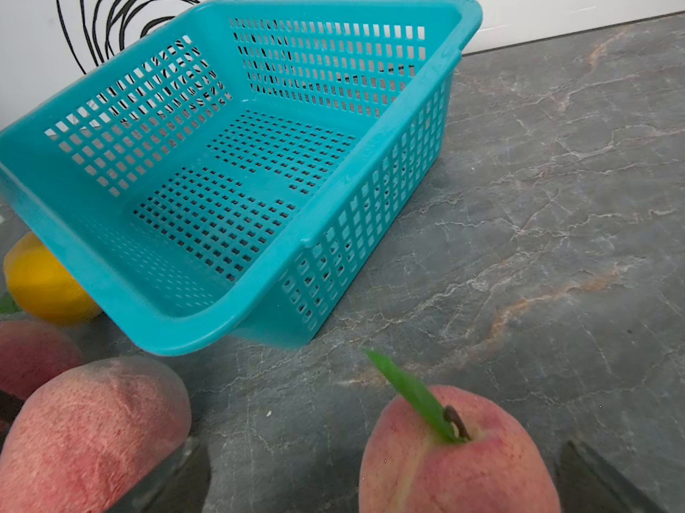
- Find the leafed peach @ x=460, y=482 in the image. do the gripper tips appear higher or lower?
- In the image, the gripper tips appear higher than the leafed peach @ x=460, y=482.
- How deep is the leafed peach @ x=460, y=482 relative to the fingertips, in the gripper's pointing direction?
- 0.6 centimeters ahead.
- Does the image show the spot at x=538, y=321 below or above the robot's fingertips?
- The spot at x=538, y=321 appears above the robot's fingertips in the image.
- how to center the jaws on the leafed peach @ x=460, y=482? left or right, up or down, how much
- You'd go 2.4 centimeters to the right and 3.7 centimeters down.
